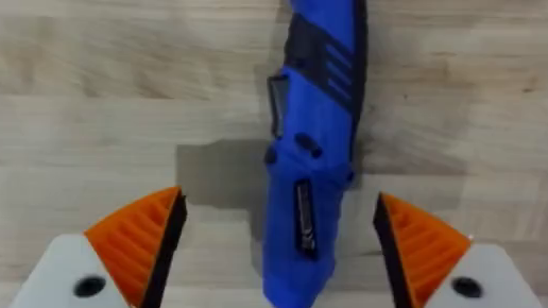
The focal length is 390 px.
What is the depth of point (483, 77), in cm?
25.2
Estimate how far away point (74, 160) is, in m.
0.264
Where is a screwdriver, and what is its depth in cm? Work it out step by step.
Pixel: (310, 182)
Opposite edges: (266, 165), (353, 169)
Apparent span = √((353 - 266)² + (169 - 165)²) = 87 px
Physical span ≈ 5.2 cm
Distance from the camera = focal length × physical span / apparent span = 390 × 5.2 / 87 = 23.3 cm
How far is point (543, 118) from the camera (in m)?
0.259
